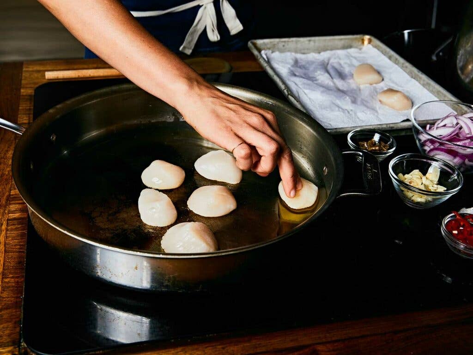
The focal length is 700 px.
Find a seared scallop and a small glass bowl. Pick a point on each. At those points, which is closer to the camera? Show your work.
Seared scallop: pixel (189, 238), depth ≈ 61.3 cm
Small glass bowl: pixel (423, 166), depth ≈ 72.5 cm
Depths: 61.3 < 72.5
Answer: seared scallop
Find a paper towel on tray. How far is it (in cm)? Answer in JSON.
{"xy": [341, 88], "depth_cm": 93.4}
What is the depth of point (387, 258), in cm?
63.4
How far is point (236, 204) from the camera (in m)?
0.683
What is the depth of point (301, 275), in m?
0.607
